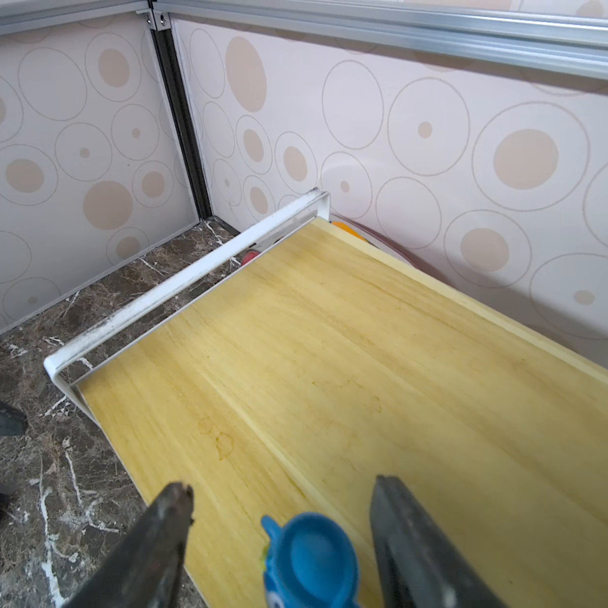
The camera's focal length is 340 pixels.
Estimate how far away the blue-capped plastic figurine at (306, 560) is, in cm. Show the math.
Actual size ~ 2.5 cm
Edge pixels: (264, 562), (357, 559)
Size in pixels = sqrt((357 - 264)**2 + (562 - 559)**2) = 93 px
Depth = focal length * actual size / size in pixels = 340 * 2.5 / 93 = 9.1 cm
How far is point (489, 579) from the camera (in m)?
0.121
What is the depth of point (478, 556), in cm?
12.6
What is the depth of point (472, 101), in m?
0.354
